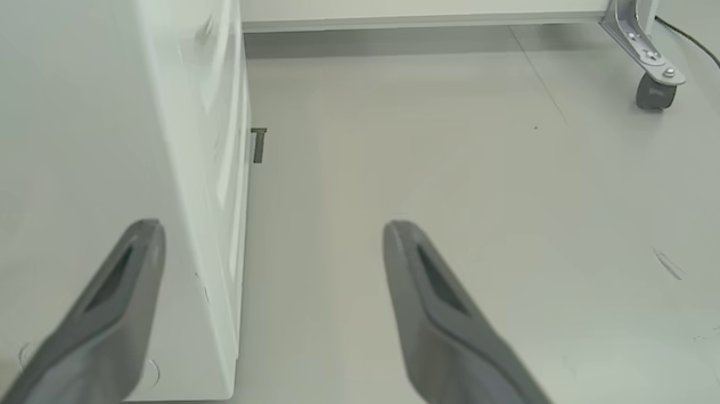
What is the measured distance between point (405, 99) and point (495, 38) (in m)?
0.249

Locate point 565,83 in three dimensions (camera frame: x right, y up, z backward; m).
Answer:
(0.297, 0.175, -0.898)

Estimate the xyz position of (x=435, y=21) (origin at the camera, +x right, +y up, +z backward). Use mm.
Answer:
(108, 273, -885)

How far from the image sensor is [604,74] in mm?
920

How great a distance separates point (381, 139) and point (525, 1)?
31.5cm

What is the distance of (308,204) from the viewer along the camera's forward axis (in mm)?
672

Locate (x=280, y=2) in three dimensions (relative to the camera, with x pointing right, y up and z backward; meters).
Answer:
(-0.119, 0.295, -0.823)

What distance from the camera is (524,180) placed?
2.370ft

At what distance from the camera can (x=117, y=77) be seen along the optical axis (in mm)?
245

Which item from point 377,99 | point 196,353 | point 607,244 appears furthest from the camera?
point 377,99

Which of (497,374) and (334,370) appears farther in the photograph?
(334,370)

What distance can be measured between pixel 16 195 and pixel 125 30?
0.397ft

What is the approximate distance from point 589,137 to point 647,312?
0.289 metres

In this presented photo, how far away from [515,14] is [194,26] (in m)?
0.665

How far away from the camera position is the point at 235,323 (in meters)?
0.484

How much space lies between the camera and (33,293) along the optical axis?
0.329m

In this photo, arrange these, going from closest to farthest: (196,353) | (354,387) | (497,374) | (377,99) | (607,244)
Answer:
(497,374), (196,353), (354,387), (607,244), (377,99)

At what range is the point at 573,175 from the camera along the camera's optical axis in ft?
2.402

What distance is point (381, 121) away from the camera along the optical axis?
80.9cm

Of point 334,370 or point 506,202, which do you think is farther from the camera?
point 506,202

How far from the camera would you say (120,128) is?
26.2cm

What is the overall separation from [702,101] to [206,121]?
758mm
